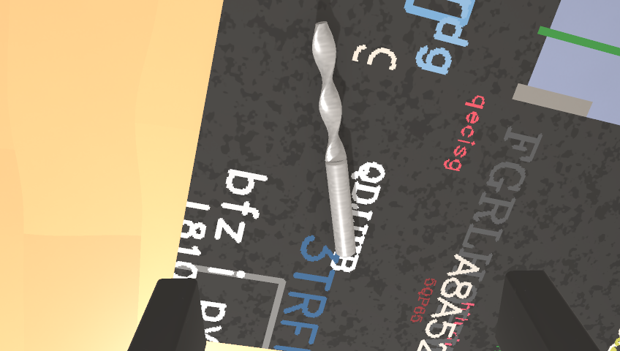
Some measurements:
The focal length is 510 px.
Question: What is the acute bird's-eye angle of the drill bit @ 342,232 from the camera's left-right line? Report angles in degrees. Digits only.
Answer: 83

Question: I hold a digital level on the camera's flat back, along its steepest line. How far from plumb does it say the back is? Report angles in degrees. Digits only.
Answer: 68

